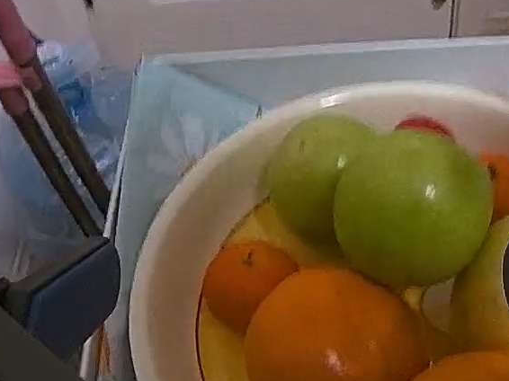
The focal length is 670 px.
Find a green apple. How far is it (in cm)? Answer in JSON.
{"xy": [412, 201], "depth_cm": 20.0}
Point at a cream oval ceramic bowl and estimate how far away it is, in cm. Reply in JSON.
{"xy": [222, 185], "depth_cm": 27.9}
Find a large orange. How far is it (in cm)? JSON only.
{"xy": [332, 343], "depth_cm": 19.2}
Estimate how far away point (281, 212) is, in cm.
26.3
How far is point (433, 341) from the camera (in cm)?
20.6
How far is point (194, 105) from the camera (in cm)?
30.9
